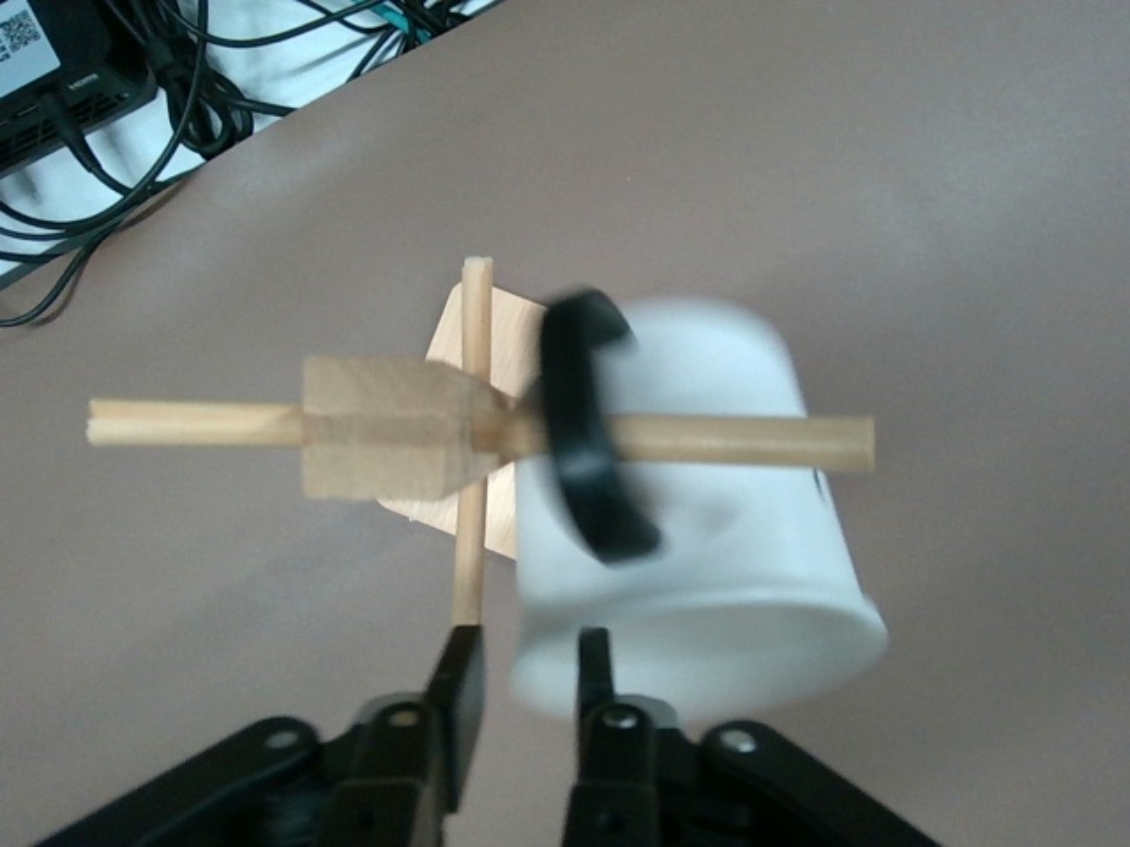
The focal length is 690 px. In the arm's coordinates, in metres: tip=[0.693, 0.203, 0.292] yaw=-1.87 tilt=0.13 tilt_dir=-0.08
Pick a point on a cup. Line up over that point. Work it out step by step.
Cup: pixel (744, 618)
Where the gripper would land: (532, 671)
Gap right in the picture ≈ 0.060 m
Gap up in the picture ≈ 0.007 m
Picture right, in the arm's axes = (cos(yaw), sin(yaw)) = (cos(-1.87), sin(-1.87)) = (-0.295, -0.956)
Picture up, in the arm's axes = (-sin(yaw), cos(yaw)) = (0.956, -0.295)
Move = gap right × picture right + gap up × picture up = 0.060 × (-0.295, -0.956) + 0.007 × (0.956, -0.295) = (-0.011, -0.059) m
Target = tip + move = (0.693, 0.203) + (-0.011, -0.059) = (0.682, 0.144) m
Distance to move = √((-0.011)² + (-0.059)²) = 0.060 m
Lined up before moving (within 0.02 m)? 0.060 ≥ 0.02, so no
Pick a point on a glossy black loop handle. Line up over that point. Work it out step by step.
Glossy black loop handle: pixel (583, 322)
Where the gripper would land: (532, 671)
Gap right in the picture ≈ 0.015 m
Gap up in the picture ≈ 0.083 m
Picture right, in the arm's axes = (cos(yaw), sin(yaw)) = (cos(-1.87), sin(-1.87)) = (-0.295, -0.956)
Picture up, in the arm's axes = (-sin(yaw), cos(yaw)) = (0.956, -0.295)
Move = gap right × picture right + gap up × picture up = 0.015 × (-0.295, -0.956) + 0.083 × (0.956, -0.295) = (0.075, -0.039) m
Target = tip + move = (0.693, 0.203) + (0.075, -0.039) = (0.768, 0.164) m
Distance to move = √(0.075² + (-0.039)²) = 0.085 m
Lined up before moving (within 0.02 m)? 0.085 ≥ 0.02, so no
